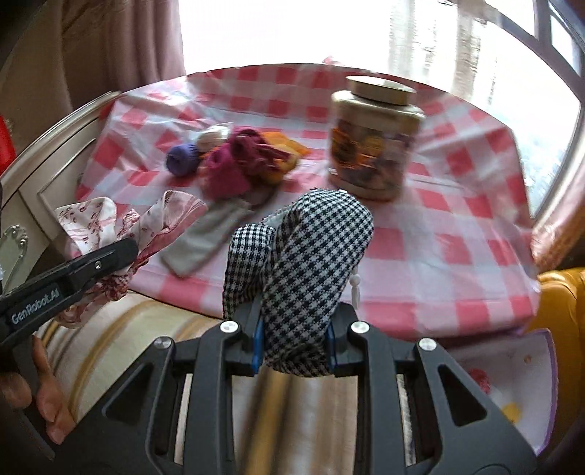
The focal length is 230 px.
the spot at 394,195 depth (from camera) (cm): 32
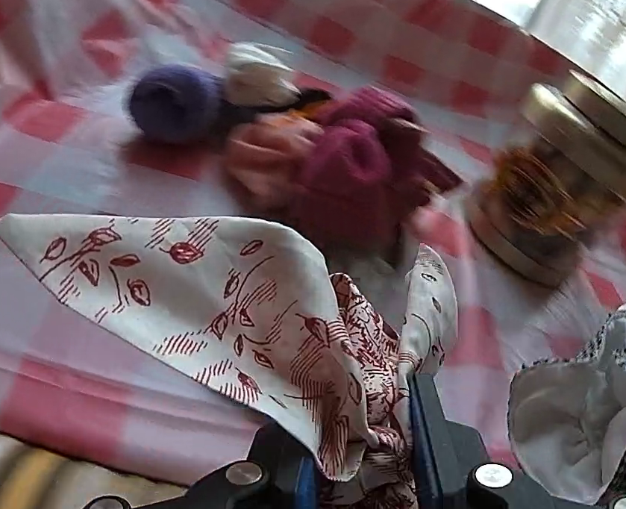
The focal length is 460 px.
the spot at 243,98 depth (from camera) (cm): 33
